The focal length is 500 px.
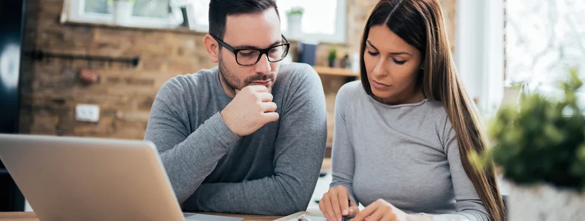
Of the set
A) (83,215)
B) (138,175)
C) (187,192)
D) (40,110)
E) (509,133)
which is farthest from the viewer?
(40,110)

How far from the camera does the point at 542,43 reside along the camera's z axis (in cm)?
286

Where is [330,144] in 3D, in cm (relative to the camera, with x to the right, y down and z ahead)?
(25, 22, 321)

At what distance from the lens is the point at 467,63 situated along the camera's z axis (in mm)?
3484

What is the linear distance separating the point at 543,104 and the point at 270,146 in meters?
0.99

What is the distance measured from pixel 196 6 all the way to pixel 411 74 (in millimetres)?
2527

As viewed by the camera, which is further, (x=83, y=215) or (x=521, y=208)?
(x=83, y=215)

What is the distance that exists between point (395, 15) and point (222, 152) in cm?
55

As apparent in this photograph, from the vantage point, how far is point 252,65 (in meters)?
1.38

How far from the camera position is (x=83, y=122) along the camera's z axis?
3293 millimetres

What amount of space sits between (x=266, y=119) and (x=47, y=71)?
8.47ft

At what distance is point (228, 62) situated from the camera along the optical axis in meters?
1.43

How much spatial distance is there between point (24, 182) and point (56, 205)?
0.22 ft

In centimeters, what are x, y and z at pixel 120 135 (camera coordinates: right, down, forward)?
(-116, 17, 333)

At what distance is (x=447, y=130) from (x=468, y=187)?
163 mm

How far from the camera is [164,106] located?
1408mm

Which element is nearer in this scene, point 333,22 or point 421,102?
point 421,102

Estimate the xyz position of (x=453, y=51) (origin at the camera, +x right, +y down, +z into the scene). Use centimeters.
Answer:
(116, -43, 358)

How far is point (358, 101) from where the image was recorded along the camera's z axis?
1470 mm

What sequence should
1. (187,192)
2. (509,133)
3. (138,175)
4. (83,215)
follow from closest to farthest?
(509,133) < (138,175) < (83,215) < (187,192)

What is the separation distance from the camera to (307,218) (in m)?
1.08

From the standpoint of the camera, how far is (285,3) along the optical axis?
12.0 ft
